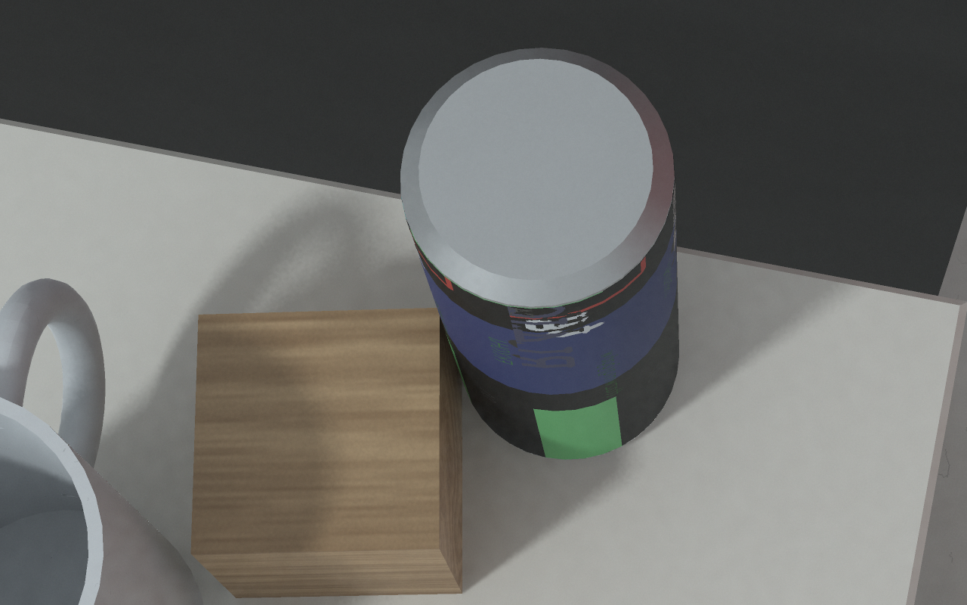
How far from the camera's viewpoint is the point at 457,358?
1.784 ft

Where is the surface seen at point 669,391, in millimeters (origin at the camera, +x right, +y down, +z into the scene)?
(44, 21, 579)

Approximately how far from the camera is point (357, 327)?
541mm

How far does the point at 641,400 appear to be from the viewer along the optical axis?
1.815 ft

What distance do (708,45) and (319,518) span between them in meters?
0.36

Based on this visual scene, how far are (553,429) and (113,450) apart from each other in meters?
0.12

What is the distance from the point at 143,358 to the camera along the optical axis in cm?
60.1

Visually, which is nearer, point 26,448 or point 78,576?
point 26,448

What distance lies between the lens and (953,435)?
119.7 cm

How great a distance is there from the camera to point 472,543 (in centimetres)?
58.0

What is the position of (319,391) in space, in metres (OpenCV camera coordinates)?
(-0.036, 0.020, 0.538)

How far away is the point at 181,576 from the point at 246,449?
0.04 m

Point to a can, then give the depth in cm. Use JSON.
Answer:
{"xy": [550, 246], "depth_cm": 45.9}

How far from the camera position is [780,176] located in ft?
3.12

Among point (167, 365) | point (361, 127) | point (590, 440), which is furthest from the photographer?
point (361, 127)

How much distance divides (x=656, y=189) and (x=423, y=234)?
0.04m

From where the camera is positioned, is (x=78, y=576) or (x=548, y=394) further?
(x=78, y=576)

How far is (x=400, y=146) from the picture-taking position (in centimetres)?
101.8
